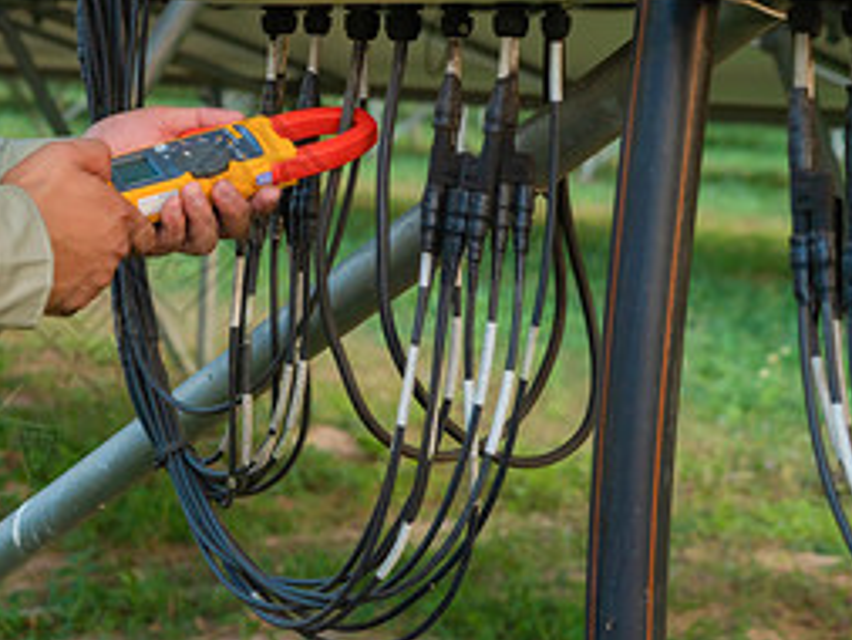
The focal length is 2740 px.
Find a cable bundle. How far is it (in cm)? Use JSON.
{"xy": [459, 372], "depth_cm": 228.4}
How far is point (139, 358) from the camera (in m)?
2.409
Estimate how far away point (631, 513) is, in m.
1.924
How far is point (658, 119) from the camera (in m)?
1.915
